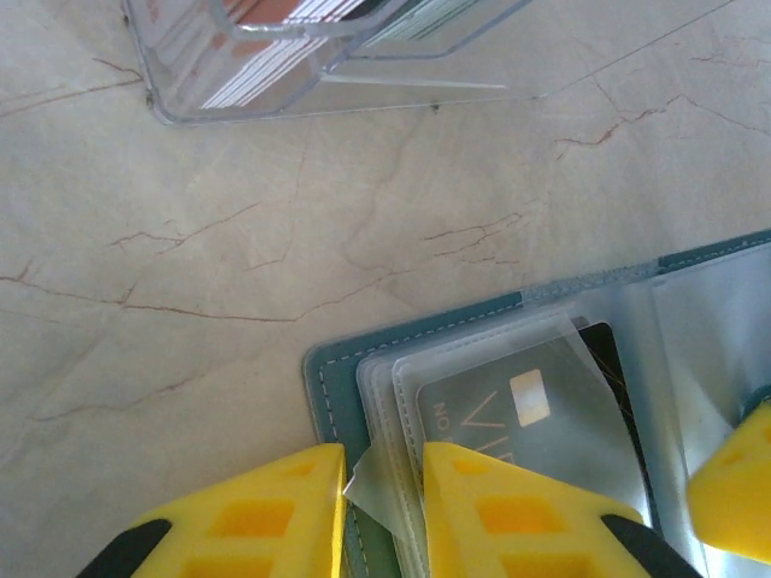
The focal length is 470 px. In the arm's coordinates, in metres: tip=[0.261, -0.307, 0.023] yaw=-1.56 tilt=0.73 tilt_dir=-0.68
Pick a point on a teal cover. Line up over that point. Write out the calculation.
Teal cover: pixel (331, 385)
Going straight down, the gripper lands at: (374, 465)
Gap right in the image ≈ -0.008 m
Gap up in the image ≈ 0.016 m
Image right, in the arm's axes = (cos(yaw), sin(yaw)) = (cos(-1.56), sin(-1.56)) = (0.011, -1.000)
Image up, in the arm's axes = (-sin(yaw), cos(yaw)) = (1.000, 0.011)
Move = gap right * image right + gap up * image up = -0.008 * (0.011, -1.000) + 0.016 * (1.000, 0.011) = (0.016, 0.008) m
Target = tip + move = (0.261, -0.307) + (0.016, 0.008) = (0.277, -0.299) m
Distance to move = sqrt(0.016^2 + 0.008^2) = 0.018 m
Lined up before moving (within 0.02 m)? 0.018 < 0.02, so yes
